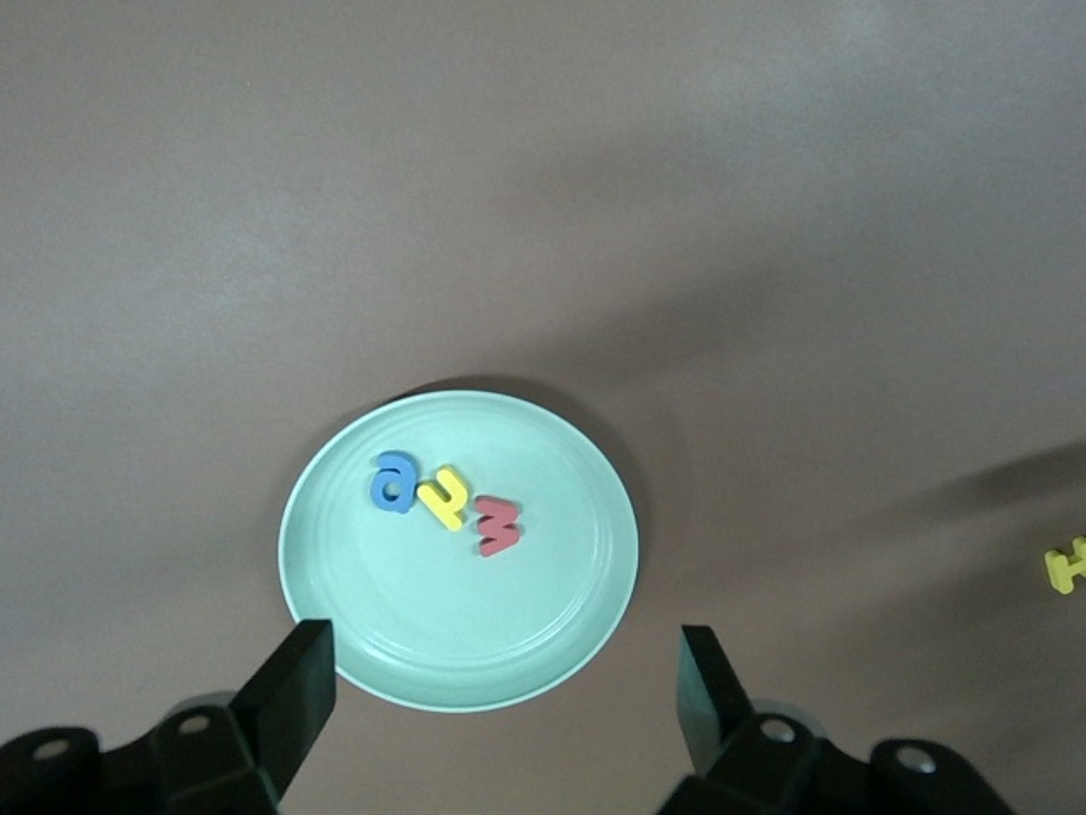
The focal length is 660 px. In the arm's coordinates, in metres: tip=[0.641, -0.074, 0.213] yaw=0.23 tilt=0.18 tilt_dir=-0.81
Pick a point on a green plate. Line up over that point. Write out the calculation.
Green plate: pixel (450, 629)
Spot straight below the gripper: (494, 435)
Offset right in the picture: about -0.031 m
Offset up in the picture: about -0.123 m
Picture right, in the arm's axes = (cos(yaw), sin(yaw)) = (cos(0.23), sin(0.23)) = (0.974, 0.228)
Picture up, in the arm's axes = (-sin(yaw), cos(yaw)) = (-0.228, 0.974)
Move = offset right * picture right + offset up * picture up = -0.031 * (0.974, 0.228) + (-0.123) * (-0.228, 0.974) = (-0.002, -0.127) m
New position = tip + move = (0.641, -0.074) + (-0.002, -0.127) = (0.639, -0.201) m
Distance to move = sqrt((-0.002)^2 + (-0.127)^2) = 0.127 m
Lined up before the move (within 0.02 m)? 0.127 >= 0.02, so no
